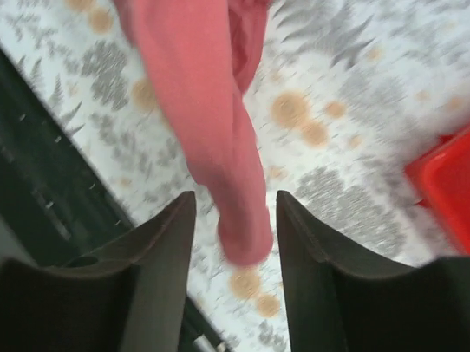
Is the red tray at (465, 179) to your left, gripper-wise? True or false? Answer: False
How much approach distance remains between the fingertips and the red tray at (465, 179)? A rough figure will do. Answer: 6 inches
